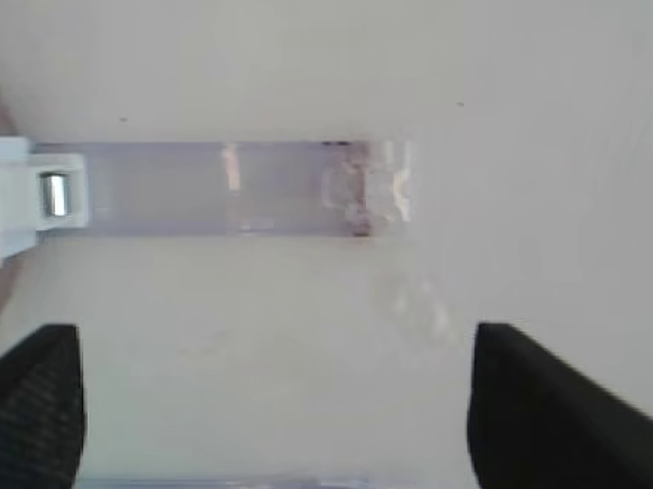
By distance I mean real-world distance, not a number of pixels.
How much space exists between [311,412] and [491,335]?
0.166 meters

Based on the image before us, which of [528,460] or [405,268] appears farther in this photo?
[405,268]

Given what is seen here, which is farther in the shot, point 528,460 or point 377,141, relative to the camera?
point 377,141

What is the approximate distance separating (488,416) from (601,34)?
0.184 m

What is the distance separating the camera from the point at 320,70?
0.831 ft

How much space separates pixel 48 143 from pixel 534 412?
208mm

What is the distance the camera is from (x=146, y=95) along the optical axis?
0.253 meters

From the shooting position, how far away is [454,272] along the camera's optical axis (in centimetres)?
26.5

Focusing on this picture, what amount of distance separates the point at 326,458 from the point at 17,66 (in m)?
0.181

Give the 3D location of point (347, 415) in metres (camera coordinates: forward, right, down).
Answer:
(0.271, 0.007, 0.063)

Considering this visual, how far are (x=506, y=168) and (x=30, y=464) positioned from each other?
0.658 ft

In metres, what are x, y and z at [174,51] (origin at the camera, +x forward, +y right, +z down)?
(0.251, -0.053, -0.068)

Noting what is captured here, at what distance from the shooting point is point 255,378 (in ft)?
0.880

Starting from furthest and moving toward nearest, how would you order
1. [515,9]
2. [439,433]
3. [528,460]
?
[439,433], [515,9], [528,460]

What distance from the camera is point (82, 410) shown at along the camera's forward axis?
0.121m

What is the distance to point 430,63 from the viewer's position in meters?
0.254

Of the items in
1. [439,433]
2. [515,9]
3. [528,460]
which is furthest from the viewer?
[439,433]

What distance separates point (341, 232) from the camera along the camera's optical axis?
10.29 inches

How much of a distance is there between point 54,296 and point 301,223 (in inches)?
3.72

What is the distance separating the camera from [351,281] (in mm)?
264

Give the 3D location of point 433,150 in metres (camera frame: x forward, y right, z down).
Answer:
(0.258, 0.038, -0.033)

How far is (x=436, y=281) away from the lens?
265 millimetres

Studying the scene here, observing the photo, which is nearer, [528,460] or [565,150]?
[528,460]
